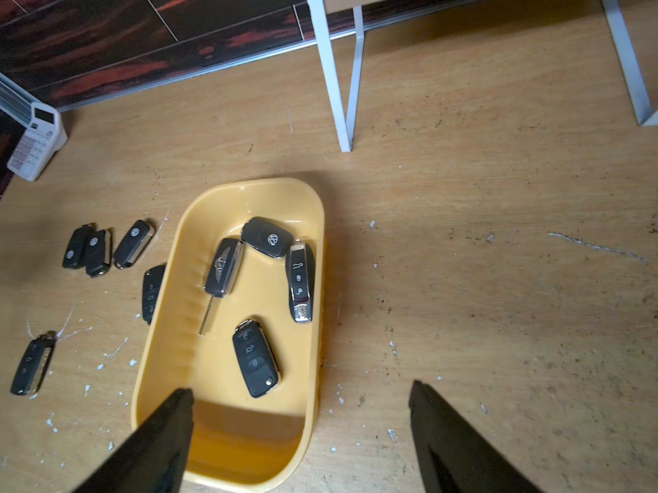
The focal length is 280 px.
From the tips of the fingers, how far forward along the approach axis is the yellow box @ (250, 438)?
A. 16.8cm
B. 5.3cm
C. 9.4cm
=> C.
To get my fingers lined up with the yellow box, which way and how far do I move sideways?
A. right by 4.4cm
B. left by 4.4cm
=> B.
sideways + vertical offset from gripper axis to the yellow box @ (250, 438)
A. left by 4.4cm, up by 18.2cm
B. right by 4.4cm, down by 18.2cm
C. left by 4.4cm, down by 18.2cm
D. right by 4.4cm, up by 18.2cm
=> C.
